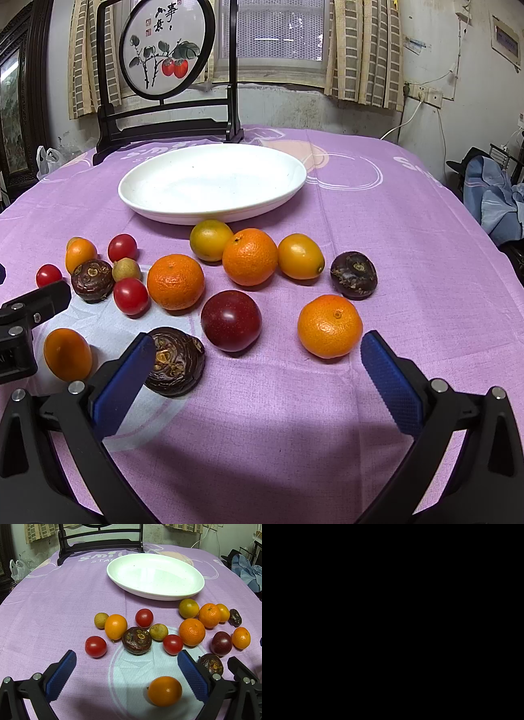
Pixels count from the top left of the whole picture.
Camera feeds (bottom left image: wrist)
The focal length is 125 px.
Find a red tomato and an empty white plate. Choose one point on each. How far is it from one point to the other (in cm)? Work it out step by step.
Red tomato: at (95, 646), depth ≈ 15.4 cm
Empty white plate: at (187, 575), depth ≈ 32.5 cm
Offset across the image ≈ 27.1 cm
Depth offset = 32.5 − 15.4 = 17.1 cm
Distance = √(offset across the image² + depth offset²) = √(27.1² + 17.1²) = 32.0 cm
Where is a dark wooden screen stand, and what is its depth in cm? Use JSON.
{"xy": [100, 543], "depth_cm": 45.6}
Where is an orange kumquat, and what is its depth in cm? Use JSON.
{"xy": [164, 691], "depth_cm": 10.3}
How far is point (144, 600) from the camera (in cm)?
25.3
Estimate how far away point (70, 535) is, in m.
0.414
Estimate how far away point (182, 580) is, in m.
0.307
